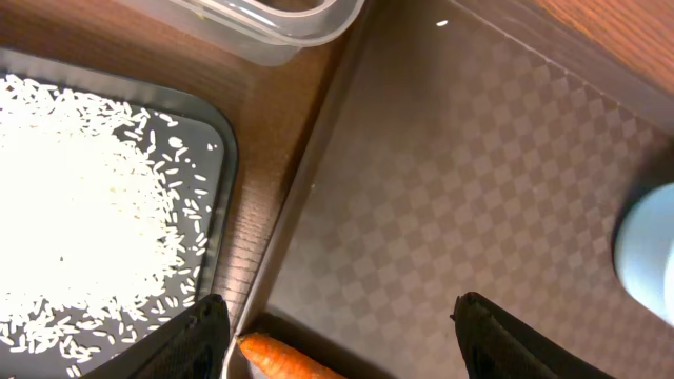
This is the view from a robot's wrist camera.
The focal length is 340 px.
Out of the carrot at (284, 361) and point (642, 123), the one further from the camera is point (642, 123).
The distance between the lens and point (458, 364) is 0.245 m.
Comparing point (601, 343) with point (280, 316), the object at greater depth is point (601, 343).
